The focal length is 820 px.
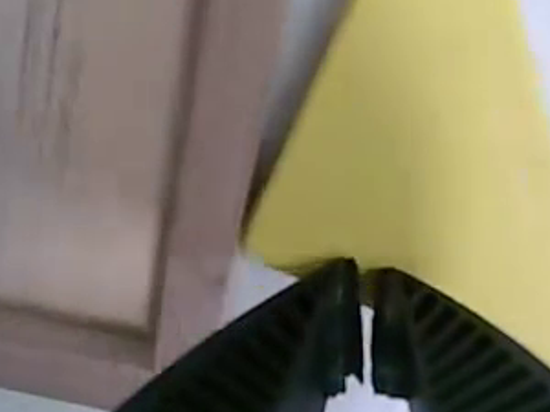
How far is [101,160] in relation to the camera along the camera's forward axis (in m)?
0.13

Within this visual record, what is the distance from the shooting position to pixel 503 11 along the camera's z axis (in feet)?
0.36

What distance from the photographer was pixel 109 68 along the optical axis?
0.12 meters

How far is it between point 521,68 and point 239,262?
0.05 m

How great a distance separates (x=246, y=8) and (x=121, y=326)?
5.8 cm

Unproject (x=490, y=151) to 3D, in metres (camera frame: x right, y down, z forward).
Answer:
(0.031, -0.008, 0.118)

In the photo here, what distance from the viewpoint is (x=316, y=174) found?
12.5 cm

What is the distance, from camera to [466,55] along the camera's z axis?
113 mm

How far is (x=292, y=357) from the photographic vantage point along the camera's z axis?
108 mm

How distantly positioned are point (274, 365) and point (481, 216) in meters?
0.04

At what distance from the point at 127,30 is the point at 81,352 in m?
0.05

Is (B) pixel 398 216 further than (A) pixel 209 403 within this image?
Yes

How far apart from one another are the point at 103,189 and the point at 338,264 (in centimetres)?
3.8

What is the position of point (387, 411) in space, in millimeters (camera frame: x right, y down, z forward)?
(19, 35, 143)

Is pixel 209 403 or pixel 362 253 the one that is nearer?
pixel 209 403

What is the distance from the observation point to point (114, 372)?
0.14 metres

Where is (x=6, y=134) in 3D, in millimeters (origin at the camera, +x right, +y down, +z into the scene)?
(-40, -11, 133)

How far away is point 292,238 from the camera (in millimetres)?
130

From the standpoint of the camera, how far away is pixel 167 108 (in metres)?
0.13
